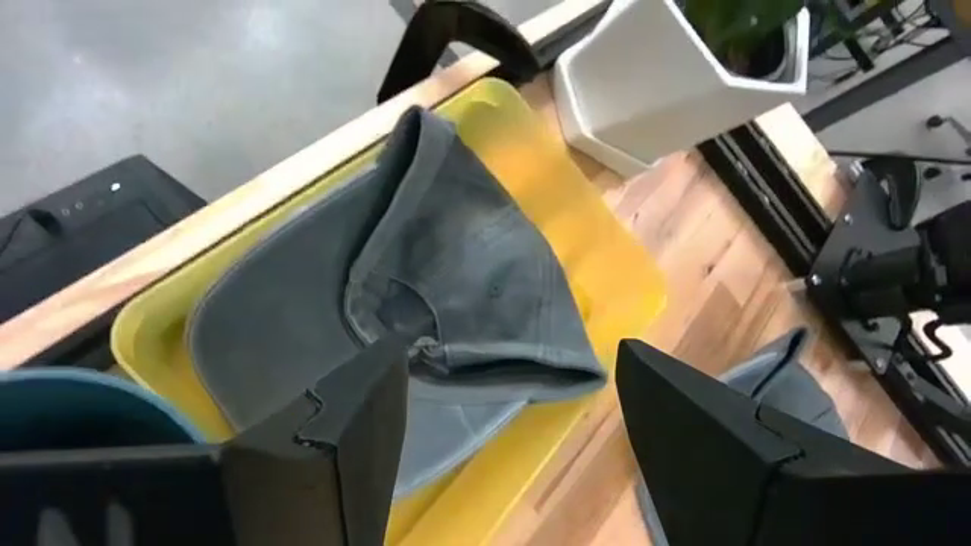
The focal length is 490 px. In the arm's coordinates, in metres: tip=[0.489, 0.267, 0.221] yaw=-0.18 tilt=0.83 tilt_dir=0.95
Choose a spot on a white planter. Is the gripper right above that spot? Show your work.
White planter: at (666, 76)
Where the gripper would land: (358, 432)
Error right in the picture ≈ 0.154 m
Error up in the picture ≈ 0.218 m
Picture right, in the arm's axes = (cos(yaw), sin(yaw)) = (cos(-0.18), sin(-0.18)) = (0.984, -0.179)
Picture up, in the arm's axes = (-sin(yaw), cos(yaw)) = (0.179, 0.984)
Move = error right × picture right + error up × picture up = 0.154 × (0.984, -0.179) + 0.218 × (0.179, 0.984) = (0.191, 0.187) m
Goal = tip + move = (0.489, 0.267) + (0.191, 0.187) = (0.680, 0.454) m
Length of the move = √(0.191² + 0.187²) = 0.267 m
Lined up (within 0.02 m)? 0.267 ≥ 0.02, so no
